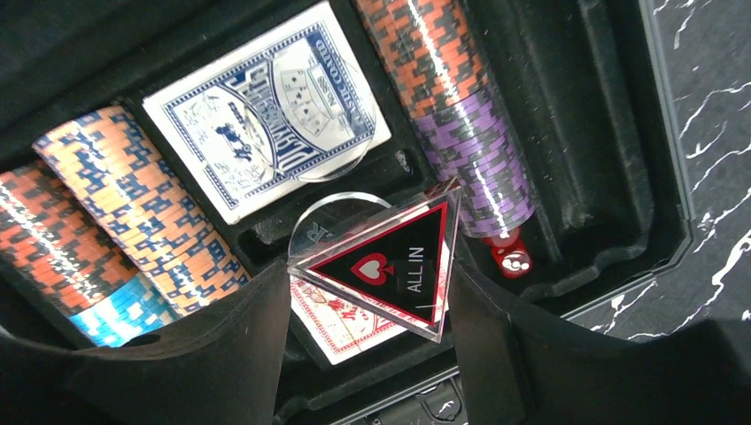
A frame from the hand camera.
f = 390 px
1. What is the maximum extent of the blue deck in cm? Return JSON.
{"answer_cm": 9.1}
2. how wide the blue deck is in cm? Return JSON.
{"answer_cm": 6.4}
